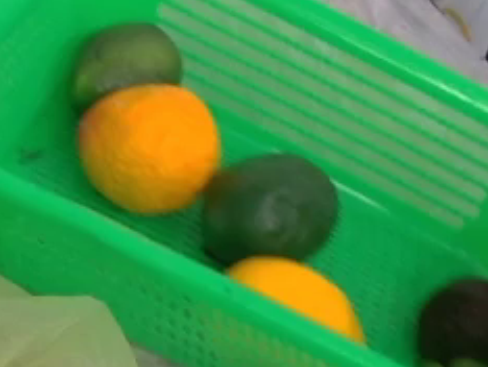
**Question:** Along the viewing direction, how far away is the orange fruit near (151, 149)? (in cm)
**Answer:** 42 centimeters.

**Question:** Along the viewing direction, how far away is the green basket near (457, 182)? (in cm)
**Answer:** 51 centimeters.

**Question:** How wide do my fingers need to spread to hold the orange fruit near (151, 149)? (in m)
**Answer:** 0.08 meters.

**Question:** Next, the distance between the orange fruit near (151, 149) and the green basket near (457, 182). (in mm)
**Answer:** 212 millimeters.

